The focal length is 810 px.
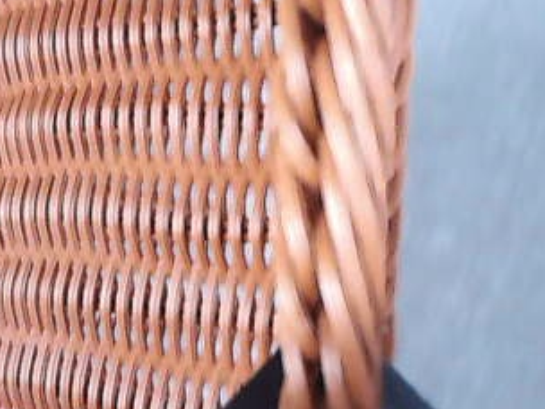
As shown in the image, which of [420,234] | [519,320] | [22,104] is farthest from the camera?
[420,234]

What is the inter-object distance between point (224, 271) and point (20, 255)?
0.233 feet

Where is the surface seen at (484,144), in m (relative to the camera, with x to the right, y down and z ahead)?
(0.124, -0.035, 0.464)

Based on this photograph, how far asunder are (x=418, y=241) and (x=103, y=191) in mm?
284

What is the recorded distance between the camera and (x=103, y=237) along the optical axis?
191mm

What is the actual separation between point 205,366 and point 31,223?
0.07m

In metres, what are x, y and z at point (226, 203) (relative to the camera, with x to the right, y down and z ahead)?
(-0.009, 0.000, 0.167)

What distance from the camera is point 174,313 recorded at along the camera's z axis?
17.4 centimetres

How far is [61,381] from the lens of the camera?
19.8 cm

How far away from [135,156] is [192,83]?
23 millimetres

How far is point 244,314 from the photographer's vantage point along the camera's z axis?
0.531 feet

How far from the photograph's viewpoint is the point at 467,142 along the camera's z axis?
46.7cm

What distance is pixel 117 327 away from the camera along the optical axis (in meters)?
0.19

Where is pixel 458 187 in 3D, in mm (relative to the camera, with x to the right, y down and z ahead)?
(106, -10, 456)

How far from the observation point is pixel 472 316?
1.392ft

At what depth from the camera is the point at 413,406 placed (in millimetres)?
104

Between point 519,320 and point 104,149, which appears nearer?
point 104,149

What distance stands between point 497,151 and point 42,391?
32.8 cm

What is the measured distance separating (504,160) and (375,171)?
38.8cm

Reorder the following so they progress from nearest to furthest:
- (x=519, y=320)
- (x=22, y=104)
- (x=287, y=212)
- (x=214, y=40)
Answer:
(x=287, y=212), (x=214, y=40), (x=22, y=104), (x=519, y=320)

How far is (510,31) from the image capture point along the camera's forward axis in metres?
0.49

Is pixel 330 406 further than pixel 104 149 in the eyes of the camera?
No

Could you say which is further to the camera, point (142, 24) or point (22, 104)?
point (22, 104)
